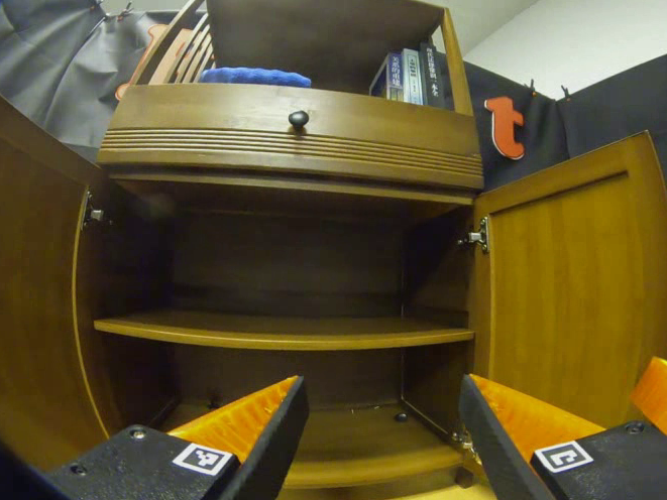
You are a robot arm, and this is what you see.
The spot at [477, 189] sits 15.3 in from the camera.
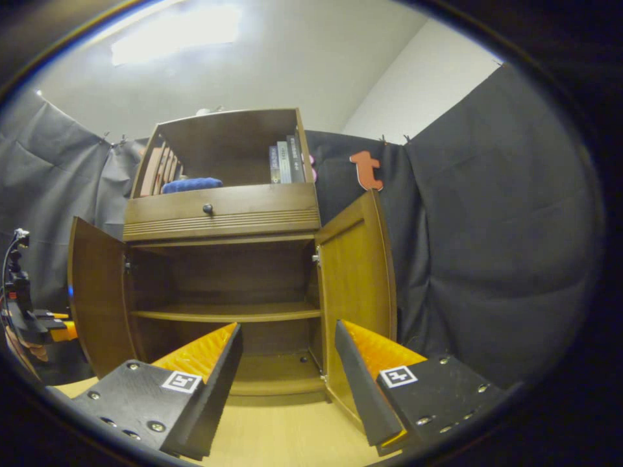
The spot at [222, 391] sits 2.9 in from the camera.
